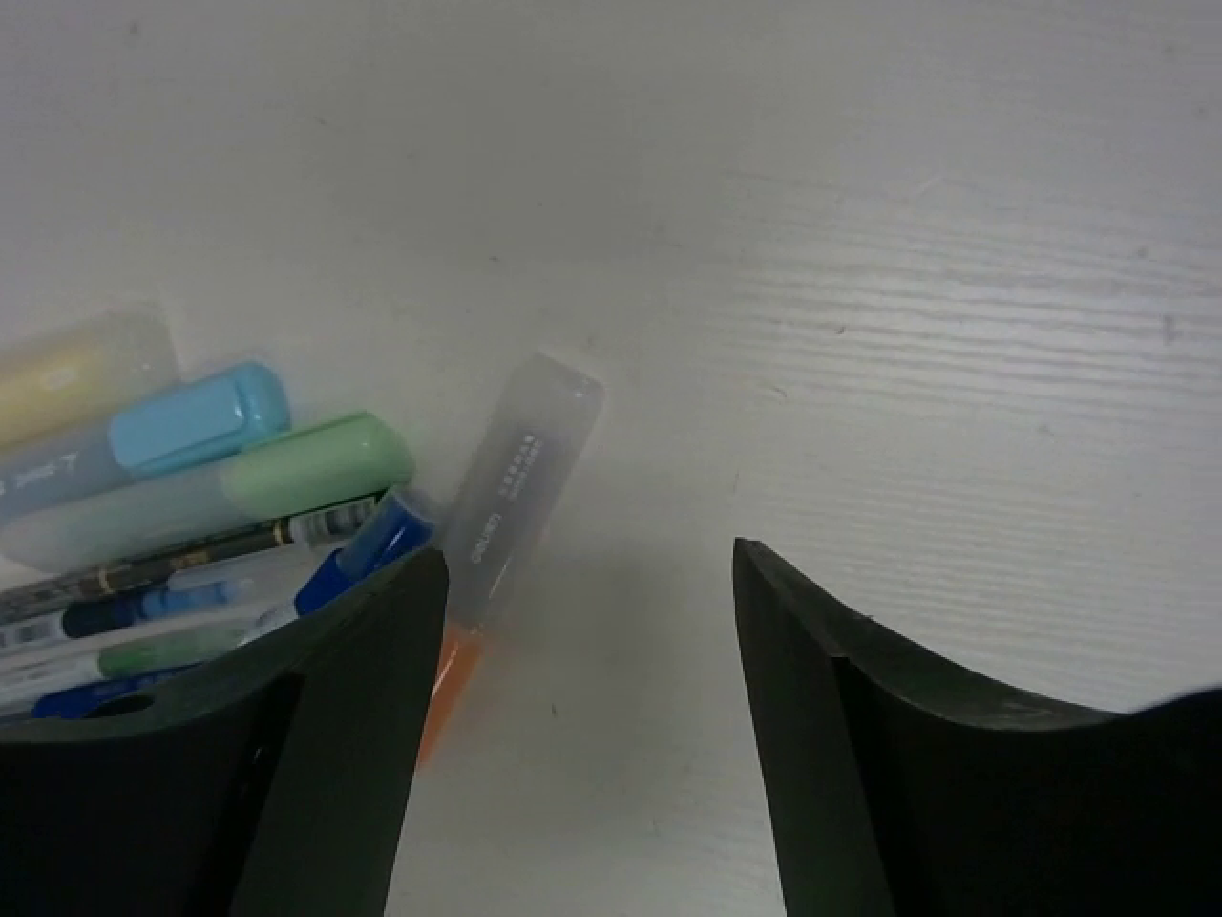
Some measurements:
Q1. How wide does the hand have to open to take the blue cap at <218, 415>?
A1. 2.1 centimeters

Q2. What is the true length of the blue cap at <218, 415>, not its size in pixels?
A2. 5.0 centimeters

Q3. I'd like the distance from the camera to the blue cap at <218, 415>.
A3. 20.4 centimeters

